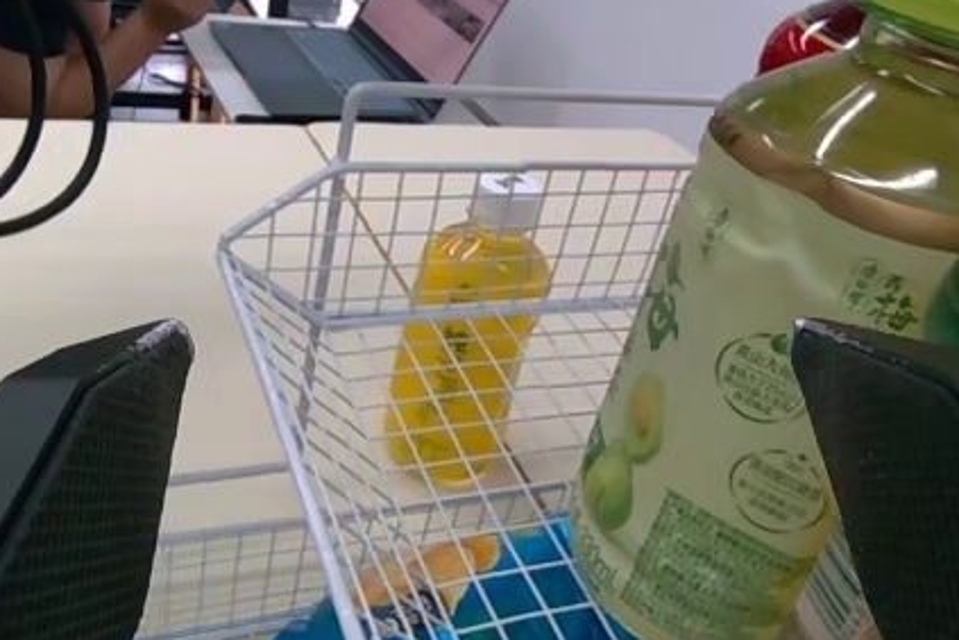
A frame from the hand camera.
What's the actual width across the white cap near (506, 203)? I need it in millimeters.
Just about 30 millimeters.
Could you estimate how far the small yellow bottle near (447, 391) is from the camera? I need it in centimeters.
42.5 centimeters from the camera.
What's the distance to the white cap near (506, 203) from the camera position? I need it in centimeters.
Roughly 39.1 centimeters from the viewpoint.
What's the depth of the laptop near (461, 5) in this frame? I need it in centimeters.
About 120.8 centimeters from the camera.
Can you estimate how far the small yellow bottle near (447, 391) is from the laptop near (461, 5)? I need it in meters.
I'd say 0.885 meters.
